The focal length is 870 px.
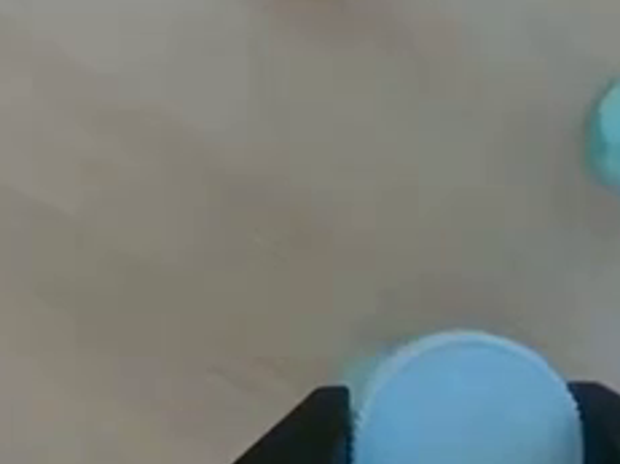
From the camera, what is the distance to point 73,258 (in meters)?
0.147

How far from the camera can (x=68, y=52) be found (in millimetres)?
142

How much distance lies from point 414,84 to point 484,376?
0.201 feet

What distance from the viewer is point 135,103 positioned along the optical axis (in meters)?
0.143

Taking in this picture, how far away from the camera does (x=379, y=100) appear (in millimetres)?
141

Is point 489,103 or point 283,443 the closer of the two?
point 283,443

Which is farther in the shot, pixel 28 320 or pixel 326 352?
pixel 28 320

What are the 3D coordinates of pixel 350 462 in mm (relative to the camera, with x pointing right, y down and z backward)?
(4, 24, -90)

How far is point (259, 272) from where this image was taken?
14.6cm

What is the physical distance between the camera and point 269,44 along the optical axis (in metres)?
0.141

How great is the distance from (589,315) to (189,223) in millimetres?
69

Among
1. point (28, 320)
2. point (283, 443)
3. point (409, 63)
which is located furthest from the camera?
point (28, 320)

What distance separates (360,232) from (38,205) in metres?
0.053

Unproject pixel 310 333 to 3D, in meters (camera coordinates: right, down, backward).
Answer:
(0.000, 0.017, -0.147)

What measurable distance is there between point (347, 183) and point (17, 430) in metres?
0.211

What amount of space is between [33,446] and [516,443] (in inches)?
9.86

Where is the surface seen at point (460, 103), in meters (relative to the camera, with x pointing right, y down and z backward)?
(0.025, -0.021, -0.141)

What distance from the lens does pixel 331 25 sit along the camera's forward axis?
0.140m

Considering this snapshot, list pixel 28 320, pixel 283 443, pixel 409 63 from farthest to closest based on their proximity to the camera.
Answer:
pixel 28 320
pixel 409 63
pixel 283 443

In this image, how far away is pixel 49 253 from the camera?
0.483ft

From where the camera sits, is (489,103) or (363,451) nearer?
(363,451)

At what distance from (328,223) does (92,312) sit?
0.140 ft

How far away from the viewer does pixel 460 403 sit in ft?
0.308
